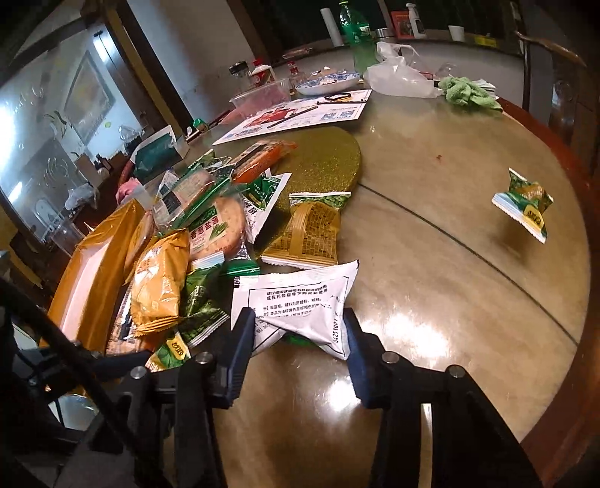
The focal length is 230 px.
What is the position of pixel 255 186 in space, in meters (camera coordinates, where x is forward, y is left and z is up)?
(0.213, 0.040, 0.065)

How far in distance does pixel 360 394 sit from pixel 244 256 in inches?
4.97

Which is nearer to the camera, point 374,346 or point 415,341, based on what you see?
point 374,346

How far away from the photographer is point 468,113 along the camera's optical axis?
0.856 ft

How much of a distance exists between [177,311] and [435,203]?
0.23 m

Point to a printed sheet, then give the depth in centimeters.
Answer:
(300,116), 38.2 centimeters

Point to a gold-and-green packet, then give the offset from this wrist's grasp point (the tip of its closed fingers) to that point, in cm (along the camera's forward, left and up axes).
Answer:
(311,233), offset (2.5, -0.8, 5.0)

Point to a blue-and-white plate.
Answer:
[326,82]

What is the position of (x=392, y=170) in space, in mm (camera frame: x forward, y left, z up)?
(232, -107, 94)

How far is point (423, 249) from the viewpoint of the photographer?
163 mm

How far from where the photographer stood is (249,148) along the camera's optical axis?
29.3 cm

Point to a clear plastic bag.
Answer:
(401,75)

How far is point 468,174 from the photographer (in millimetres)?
190

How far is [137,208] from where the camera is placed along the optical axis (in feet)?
0.98

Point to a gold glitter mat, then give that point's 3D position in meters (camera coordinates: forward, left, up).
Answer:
[326, 158], at (0.258, -0.035, 0.114)

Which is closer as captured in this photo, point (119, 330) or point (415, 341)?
point (415, 341)

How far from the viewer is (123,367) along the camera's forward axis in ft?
0.36

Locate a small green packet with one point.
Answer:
(525,207)

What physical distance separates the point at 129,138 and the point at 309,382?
1707mm

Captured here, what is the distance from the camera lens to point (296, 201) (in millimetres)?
180

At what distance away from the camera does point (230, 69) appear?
568 mm

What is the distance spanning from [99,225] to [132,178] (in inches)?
16.81

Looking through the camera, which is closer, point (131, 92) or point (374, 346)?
point (374, 346)
